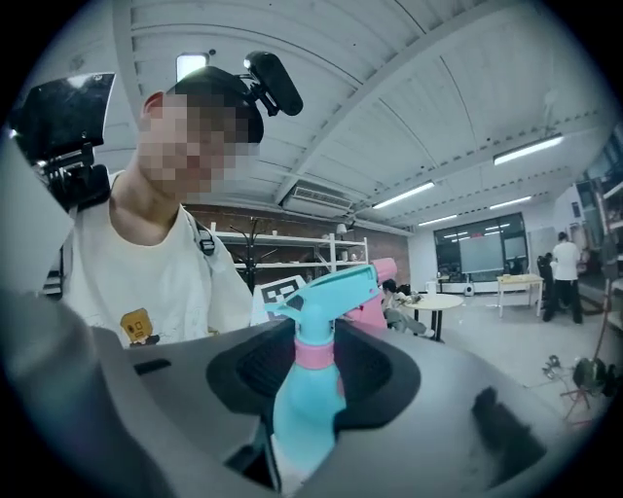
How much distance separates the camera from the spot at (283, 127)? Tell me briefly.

About 1.51 m from the camera.

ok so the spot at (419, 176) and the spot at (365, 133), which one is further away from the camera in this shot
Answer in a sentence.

That would be the spot at (419, 176).

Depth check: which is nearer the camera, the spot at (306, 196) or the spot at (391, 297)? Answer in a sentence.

Pretty sure it's the spot at (391, 297).

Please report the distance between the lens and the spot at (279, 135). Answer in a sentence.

The depth is 1.63 m.

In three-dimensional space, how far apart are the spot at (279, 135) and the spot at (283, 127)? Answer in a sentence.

They're about 0.14 m apart.

